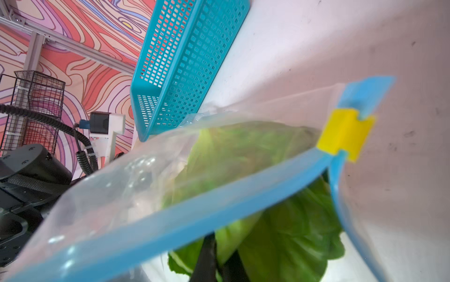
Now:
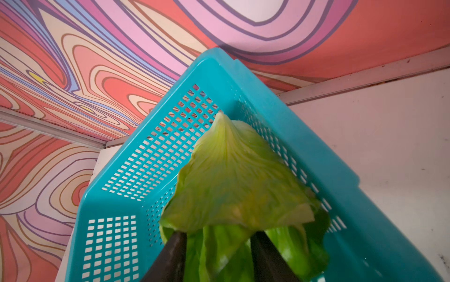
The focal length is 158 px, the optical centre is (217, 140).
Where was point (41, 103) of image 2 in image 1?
[98, 27]
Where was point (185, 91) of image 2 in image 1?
out of view
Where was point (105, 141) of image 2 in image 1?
hidden
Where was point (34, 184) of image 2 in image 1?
[104, 100]
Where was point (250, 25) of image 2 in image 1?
out of view
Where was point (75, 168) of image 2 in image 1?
[127, 92]
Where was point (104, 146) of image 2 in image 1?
hidden
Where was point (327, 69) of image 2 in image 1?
out of view
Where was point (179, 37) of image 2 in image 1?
out of view
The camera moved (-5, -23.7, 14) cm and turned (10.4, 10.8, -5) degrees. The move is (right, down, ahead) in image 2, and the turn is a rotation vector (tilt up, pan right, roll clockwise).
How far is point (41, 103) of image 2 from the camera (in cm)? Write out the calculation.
In image 1: (98, 27)
Lens distortion: small, but non-square pixels can throw off triangulation
Depth ≈ 42.6 cm
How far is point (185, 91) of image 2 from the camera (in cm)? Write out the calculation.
In image 1: out of view, so can't triangulate
Depth ≈ 21.0 cm
